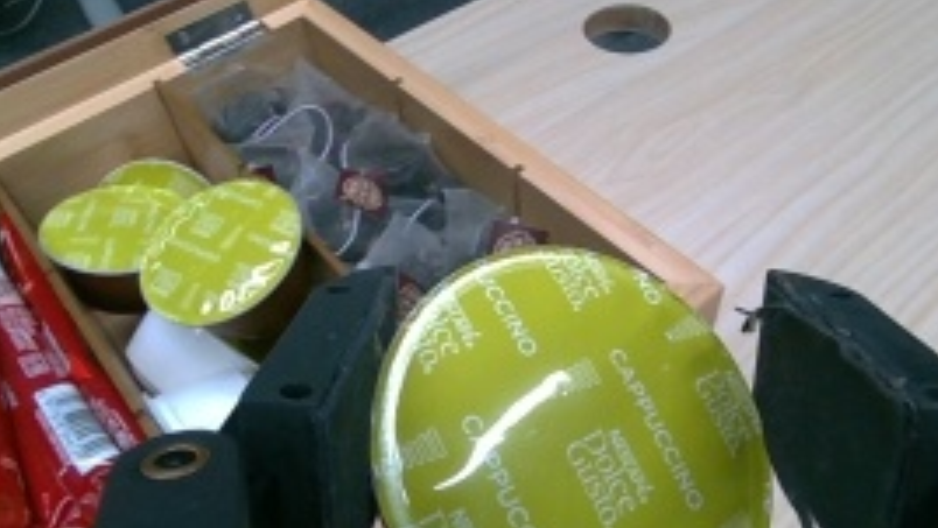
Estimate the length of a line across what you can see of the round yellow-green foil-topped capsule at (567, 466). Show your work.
Real size ~ 4.3 cm
Edge pixels: (372, 466), (768, 466)
Size in pixels = 768 - 372 = 396 px
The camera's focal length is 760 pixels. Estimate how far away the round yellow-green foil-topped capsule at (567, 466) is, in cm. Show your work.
Depth = focal length * real size / size in pixels = 760 * 4.3 / 396 = 8.3 cm
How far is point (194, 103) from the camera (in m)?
0.302
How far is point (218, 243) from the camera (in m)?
0.235
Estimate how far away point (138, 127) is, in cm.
30.6
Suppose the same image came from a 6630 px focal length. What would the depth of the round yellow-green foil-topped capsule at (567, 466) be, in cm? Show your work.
Depth = focal length * real size / size in pixels = 6630 * 4.3 / 396 = 72.0 cm
